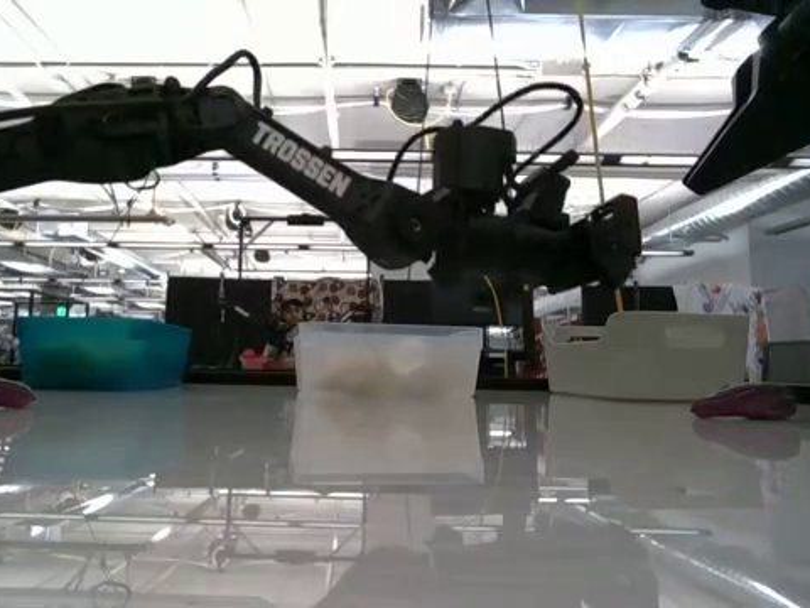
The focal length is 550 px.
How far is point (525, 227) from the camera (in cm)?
50.2
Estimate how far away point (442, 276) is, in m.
0.494
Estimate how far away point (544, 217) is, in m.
0.510
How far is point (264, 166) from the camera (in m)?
0.467
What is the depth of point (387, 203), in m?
0.462
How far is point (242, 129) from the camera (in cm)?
45.2
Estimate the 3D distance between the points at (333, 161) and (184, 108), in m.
0.125
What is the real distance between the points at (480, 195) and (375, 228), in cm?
11.2
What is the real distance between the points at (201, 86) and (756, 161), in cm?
38.0
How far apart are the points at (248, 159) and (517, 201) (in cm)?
27.2
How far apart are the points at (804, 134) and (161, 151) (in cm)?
45.1
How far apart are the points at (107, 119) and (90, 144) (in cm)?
2.3
